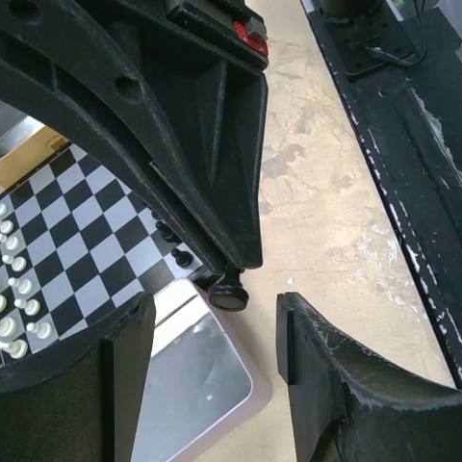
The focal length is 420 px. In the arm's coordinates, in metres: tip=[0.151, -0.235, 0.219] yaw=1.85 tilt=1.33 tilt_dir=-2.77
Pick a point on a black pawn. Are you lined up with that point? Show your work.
Black pawn: at (228, 293)
Going straight down, the gripper lands at: (229, 311)
Error right in the image ≈ 0.001 m
Error up in the image ≈ 0.006 m
Image right, in the arm's axes = (cos(yaw), sin(yaw)) = (cos(1.85), sin(1.85)) = (-0.276, 0.961)
Image up, in the arm's axes = (-sin(yaw), cos(yaw)) = (-0.961, -0.276)
Move = error right × image right + error up × image up = 0.001 × (-0.276, 0.961) + 0.006 × (-0.961, -0.276) = (-0.006, -0.001) m
Target = tip + move = (0.151, -0.235) + (-0.006, -0.001) = (0.145, -0.236) m
Length of the move = √((-0.006)² + (-0.001)²) = 0.006 m
Lined up (within 0.02 m)? 0.006 < 0.02, so yes
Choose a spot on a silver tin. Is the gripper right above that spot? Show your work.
Silver tin: at (198, 385)
Going straight down, the gripper lands at: (229, 311)
Error right in the image ≈ -0.106 m
Error up in the image ≈ 0.002 m
Image right, in the arm's axes = (cos(yaw), sin(yaw)) = (cos(1.85), sin(1.85)) = (-0.276, 0.961)
Image up, in the arm's axes = (-sin(yaw), cos(yaw)) = (-0.961, -0.276)
Move = error right × image right + error up × image up = -0.106 × (-0.276, 0.961) + 0.002 × (-0.961, -0.276) = (0.027, -0.102) m
Target = tip + move = (0.151, -0.235) + (0.027, -0.102) = (0.178, -0.337) m
Length of the move = √(0.027² + (-0.102)²) = 0.106 m
Lined up (within 0.02 m)? 0.106 ≥ 0.02, so no
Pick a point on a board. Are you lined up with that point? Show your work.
Board: at (80, 239)
Going straight down, the gripper lands at: (229, 311)
Error right in the image ≈ -0.244 m
Error up in the image ≈ 0.153 m
Image right, in the arm's axes = (cos(yaw), sin(yaw)) = (cos(1.85), sin(1.85)) = (-0.276, 0.961)
Image up, in the arm's axes = (-sin(yaw), cos(yaw)) = (-0.961, -0.276)
Move = error right × image right + error up × image up = -0.244 × (-0.276, 0.961) + 0.153 × (-0.961, -0.276) = (-0.080, -0.277) m
Target = tip + move = (0.151, -0.235) + (-0.080, -0.277) = (0.071, -0.512) m
Length of the move = √((-0.080)² + (-0.277)²) = 0.288 m
Lined up (within 0.02 m)? 0.288 ≥ 0.02, so no
